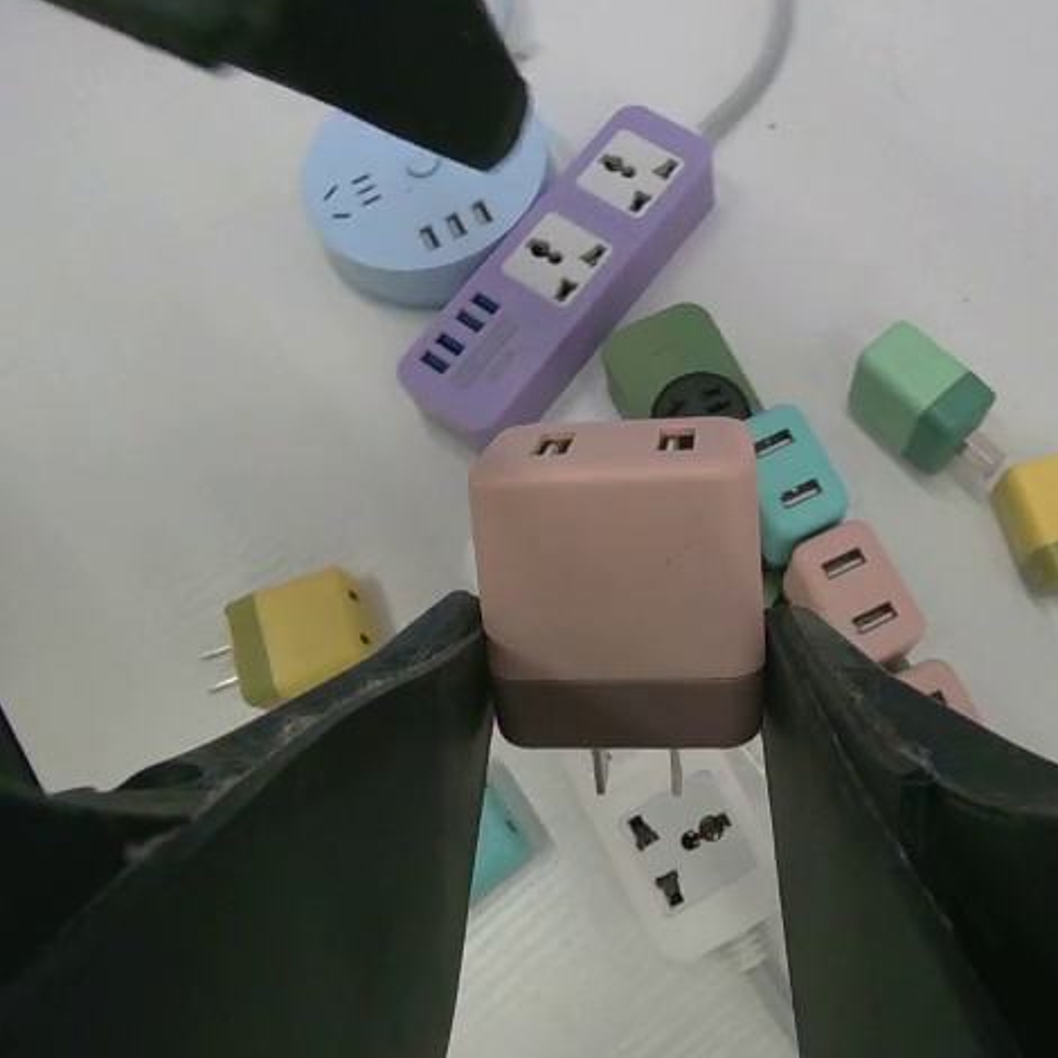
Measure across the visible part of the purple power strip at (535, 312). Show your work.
Physical span ≈ 16.0 cm
Endpoints: (439, 425), (690, 133)
Apparent span = √((690 - 439)² + (425 - 133)²) = 385 px
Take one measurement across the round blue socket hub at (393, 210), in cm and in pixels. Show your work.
Physical span ≈ 9.4 cm
Endpoints: (306, 208), (522, 213)
Apparent span = √((522 - 306)² + (213 - 208)²) = 216 px
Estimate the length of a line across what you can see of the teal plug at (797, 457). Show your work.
Physical span ≈ 4.2 cm
Endpoints: (791, 406), (807, 538)
Apparent span = √((807 - 791)² + (538 - 406)²) = 133 px
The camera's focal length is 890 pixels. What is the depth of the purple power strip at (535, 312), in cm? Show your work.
Distance = focal length × physical span / apparent span = 890 × 16.0 / 385 = 37.0 cm
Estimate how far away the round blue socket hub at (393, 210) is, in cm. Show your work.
Distance = focal length × physical span / apparent span = 890 × 9.4 / 216 = 38.7 cm
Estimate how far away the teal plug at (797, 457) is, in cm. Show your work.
Distance = focal length × physical span / apparent span = 890 × 4.2 / 133 = 28.1 cm
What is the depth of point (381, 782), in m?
0.08
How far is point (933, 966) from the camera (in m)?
0.06
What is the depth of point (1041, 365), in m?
0.35
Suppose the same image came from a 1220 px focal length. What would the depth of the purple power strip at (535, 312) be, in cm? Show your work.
Distance = focal length × physical span / apparent span = 1220 × 16.0 / 385 = 50.7 cm
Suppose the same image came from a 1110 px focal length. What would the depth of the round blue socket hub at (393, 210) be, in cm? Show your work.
Distance = focal length × physical span / apparent span = 1110 × 9.4 / 216 = 48.3 cm
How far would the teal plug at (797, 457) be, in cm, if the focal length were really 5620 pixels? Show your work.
Distance = focal length × physical span / apparent span = 5620 × 4.2 / 133 = 177.5 cm
